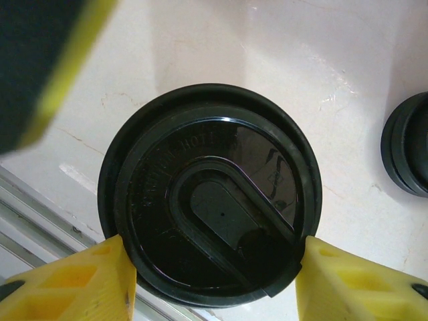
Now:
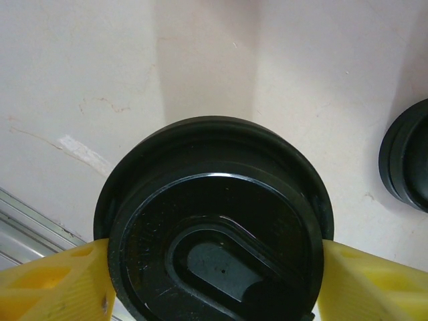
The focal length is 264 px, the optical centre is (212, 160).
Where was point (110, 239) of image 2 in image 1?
on the gripper
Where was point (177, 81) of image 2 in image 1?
[192, 78]
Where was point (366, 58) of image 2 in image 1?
[359, 58]
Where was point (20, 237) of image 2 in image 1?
[30, 231]
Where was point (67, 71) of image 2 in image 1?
[92, 69]
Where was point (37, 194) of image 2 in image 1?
[53, 185]
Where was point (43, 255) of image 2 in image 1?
[51, 252]
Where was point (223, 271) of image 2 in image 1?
moved
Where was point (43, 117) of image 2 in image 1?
[66, 110]
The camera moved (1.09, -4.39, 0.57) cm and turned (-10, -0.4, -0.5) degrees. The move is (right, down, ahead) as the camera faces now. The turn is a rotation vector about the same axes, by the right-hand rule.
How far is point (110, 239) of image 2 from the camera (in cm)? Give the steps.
In image 1: it moves with the camera, so can't triangulate
Depth by eye ≈ 8.2 cm
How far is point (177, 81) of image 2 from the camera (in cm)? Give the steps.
In image 1: (192, 78)
Lens distortion: small
With the camera's turn undone = (192, 78) rotated by (10, 0.4, 0.5) degrees = (193, 24)
Parallax in y = 24 − 81 = -57 px
Pixels from centre = 24 − 160 = -136 px
Depth = (focal length × move down − pixels from centre × move ahead) ÷ parallax = (264 × (-4.39) − (-136) × 0.57) ÷ (-57) = (-1158.96 − (-77.52)) ÷ (-57) = -1081.44 ÷ (-57) = 19.0 cm
